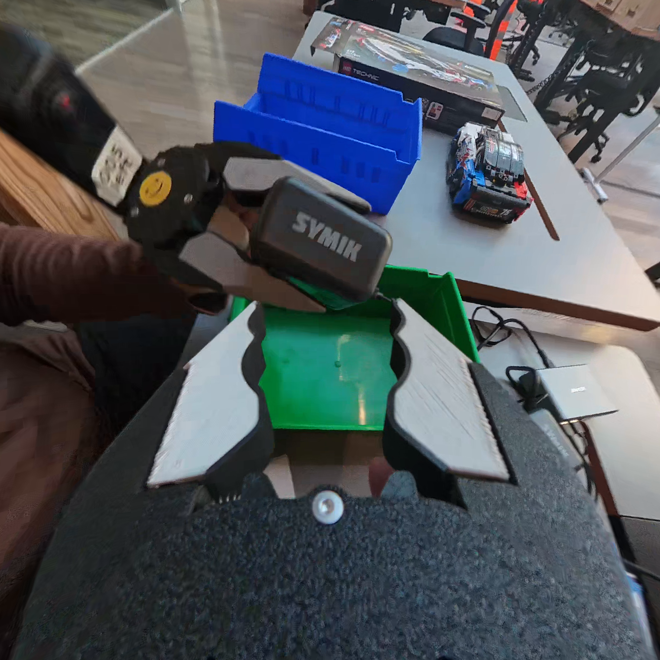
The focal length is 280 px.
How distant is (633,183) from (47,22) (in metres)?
5.233

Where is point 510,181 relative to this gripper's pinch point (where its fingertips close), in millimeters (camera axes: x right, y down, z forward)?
(316, -245, 332)

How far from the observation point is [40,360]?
0.411 meters

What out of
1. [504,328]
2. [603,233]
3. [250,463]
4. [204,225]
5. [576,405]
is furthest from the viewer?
[603,233]

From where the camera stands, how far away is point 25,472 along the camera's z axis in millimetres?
267

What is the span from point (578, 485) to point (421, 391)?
0.124ft

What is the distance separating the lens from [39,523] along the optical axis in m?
0.276

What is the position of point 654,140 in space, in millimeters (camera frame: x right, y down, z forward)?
(3745, -2191, 3194)

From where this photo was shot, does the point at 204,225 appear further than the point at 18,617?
No

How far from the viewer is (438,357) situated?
0.096m

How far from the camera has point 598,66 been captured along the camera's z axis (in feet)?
8.693

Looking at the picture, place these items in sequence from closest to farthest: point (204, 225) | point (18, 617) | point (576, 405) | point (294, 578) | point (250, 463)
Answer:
1. point (294, 578)
2. point (250, 463)
3. point (204, 225)
4. point (18, 617)
5. point (576, 405)

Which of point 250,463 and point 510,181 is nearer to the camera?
point 250,463

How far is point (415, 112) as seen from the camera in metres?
0.480

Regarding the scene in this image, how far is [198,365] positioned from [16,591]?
1.329ft

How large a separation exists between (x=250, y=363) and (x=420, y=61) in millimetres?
921

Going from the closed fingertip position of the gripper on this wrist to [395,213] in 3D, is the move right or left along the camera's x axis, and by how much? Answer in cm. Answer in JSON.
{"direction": "right", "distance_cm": 11.4}

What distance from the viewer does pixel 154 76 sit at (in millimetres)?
2128

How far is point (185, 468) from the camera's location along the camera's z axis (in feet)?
0.202

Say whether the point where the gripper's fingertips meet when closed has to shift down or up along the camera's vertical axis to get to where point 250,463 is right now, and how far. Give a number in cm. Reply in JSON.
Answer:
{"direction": "down", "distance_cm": 4.7}

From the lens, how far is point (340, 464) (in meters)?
0.336

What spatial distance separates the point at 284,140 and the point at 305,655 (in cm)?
47.1

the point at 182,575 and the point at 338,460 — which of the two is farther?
the point at 338,460

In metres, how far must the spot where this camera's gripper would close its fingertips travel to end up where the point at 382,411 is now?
0.264

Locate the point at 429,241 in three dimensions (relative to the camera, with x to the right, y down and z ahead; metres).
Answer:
(0.163, -0.146, 0.455)

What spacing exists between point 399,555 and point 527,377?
18.42 inches

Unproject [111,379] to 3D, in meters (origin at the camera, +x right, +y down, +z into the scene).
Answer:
(-0.337, 0.076, 0.428)
